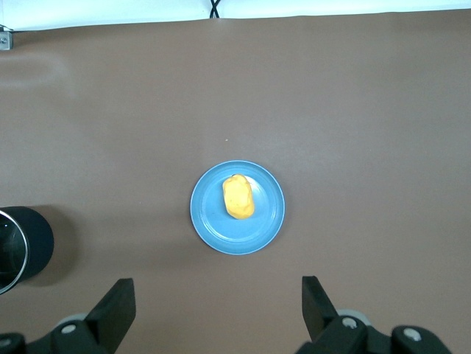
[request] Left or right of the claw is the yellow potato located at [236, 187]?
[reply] Right.
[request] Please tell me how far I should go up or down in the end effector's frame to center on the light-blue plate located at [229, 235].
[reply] Down by 4.5 inches.
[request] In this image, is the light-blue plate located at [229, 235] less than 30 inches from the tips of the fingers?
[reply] Yes.
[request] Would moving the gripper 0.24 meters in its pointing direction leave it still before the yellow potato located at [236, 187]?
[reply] Yes.
